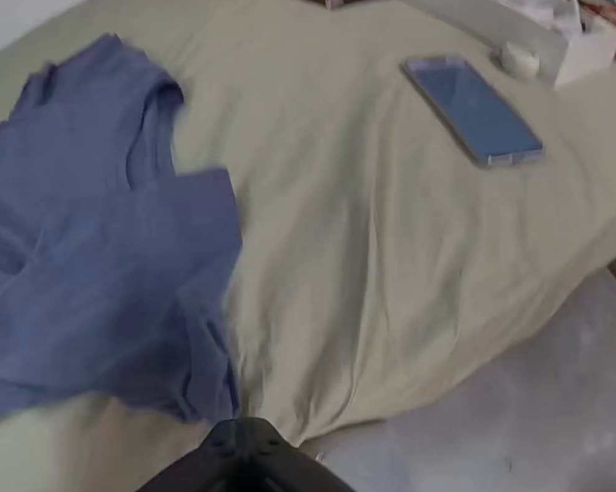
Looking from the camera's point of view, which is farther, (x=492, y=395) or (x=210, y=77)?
(x=492, y=395)

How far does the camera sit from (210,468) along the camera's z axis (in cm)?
7.2

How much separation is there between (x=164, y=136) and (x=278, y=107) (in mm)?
109

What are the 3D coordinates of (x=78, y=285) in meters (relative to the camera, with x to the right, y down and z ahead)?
(-0.166, 0.027, 0.220)

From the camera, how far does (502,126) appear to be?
283 mm

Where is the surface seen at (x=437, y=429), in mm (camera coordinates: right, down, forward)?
(235, 304, 535)

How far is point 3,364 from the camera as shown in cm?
18.4

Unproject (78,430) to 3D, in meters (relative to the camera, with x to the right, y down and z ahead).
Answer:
(-0.140, 0.115, 0.168)

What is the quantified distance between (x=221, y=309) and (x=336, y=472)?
0.385ft

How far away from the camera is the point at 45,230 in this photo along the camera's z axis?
252 mm

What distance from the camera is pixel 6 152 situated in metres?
0.316

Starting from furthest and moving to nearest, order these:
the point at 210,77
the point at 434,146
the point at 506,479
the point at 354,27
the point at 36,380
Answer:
the point at 506,479 → the point at 354,27 → the point at 210,77 → the point at 434,146 → the point at 36,380

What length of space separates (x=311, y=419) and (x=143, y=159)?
0.251 metres

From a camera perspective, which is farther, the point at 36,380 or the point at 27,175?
the point at 27,175

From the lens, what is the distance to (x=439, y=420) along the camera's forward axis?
544 mm

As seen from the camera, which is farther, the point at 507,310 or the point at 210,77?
the point at 210,77

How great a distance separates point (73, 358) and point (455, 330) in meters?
0.243

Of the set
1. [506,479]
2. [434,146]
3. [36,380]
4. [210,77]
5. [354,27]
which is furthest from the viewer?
[506,479]

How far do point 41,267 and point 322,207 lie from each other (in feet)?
0.747

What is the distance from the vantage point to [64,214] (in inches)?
10.20

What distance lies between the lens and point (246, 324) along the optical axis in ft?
0.668

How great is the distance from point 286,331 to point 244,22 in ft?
1.432

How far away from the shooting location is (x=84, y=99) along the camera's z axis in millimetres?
347
